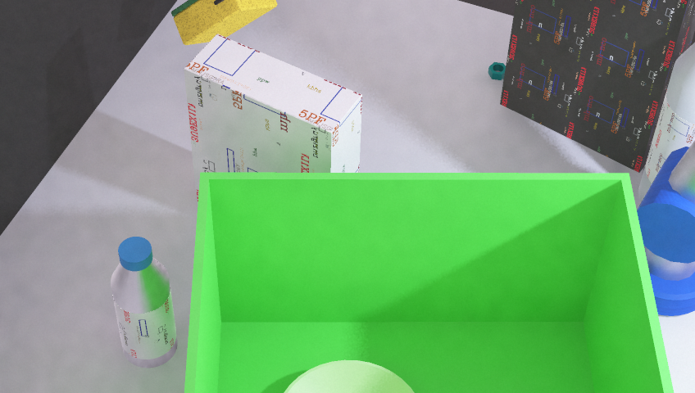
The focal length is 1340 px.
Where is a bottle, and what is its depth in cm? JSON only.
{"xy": [143, 305], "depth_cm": 122.8}
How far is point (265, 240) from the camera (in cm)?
124.0
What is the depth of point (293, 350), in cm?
131.9
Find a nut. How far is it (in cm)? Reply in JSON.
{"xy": [496, 74], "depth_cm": 157.0}
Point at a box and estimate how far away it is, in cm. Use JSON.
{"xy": [267, 115], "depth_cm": 127.6}
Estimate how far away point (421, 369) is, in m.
1.308
